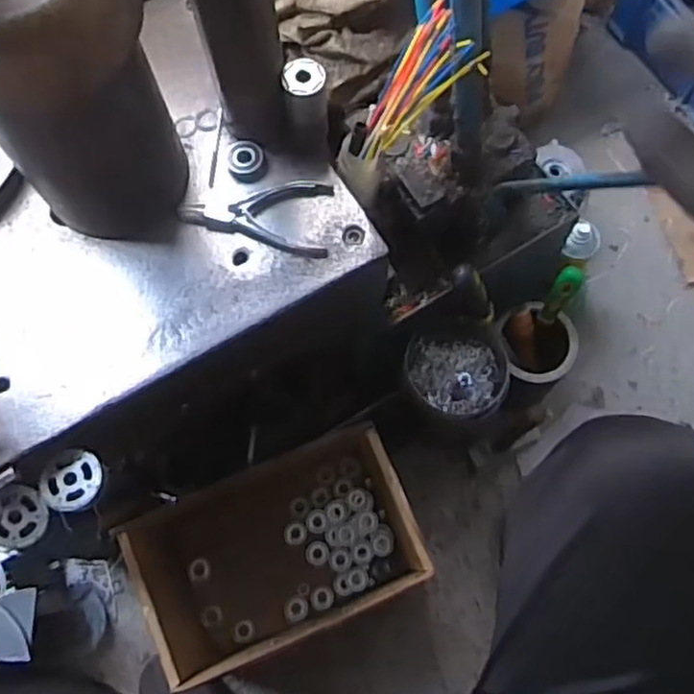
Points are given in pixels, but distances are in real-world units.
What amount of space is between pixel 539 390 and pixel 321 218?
19.55 inches

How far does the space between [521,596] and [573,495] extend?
0.296ft

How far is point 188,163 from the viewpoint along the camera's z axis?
2.122ft

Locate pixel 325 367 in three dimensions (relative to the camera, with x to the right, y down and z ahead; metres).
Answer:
(-0.026, 0.025, 0.839)

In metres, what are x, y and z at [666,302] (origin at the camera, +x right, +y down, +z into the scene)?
(0.517, -0.071, 1.084)

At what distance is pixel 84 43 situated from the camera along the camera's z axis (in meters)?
0.42

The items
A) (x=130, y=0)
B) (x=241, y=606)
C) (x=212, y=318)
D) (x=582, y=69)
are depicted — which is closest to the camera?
(x=130, y=0)

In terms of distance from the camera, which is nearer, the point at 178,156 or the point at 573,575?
the point at 573,575

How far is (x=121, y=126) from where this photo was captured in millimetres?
502

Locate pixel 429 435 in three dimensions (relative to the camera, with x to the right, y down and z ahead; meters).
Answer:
(0.119, 0.127, 0.975)

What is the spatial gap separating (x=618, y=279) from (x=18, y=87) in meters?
0.91

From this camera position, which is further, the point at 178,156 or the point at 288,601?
the point at 288,601

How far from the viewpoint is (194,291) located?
0.60m

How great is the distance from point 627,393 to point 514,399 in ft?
0.58

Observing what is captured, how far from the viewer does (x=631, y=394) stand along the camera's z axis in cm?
100.0

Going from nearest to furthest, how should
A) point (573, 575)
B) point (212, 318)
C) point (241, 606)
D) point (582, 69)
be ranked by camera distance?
point (573, 575), point (212, 318), point (241, 606), point (582, 69)

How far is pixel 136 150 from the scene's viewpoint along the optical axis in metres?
0.55

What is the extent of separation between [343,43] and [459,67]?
21.2 cm

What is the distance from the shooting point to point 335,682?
2.969ft

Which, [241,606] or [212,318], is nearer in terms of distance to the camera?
[212,318]

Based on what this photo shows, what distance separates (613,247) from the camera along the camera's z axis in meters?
1.10

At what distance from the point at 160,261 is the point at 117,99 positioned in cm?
16.3

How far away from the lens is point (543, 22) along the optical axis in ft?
3.46
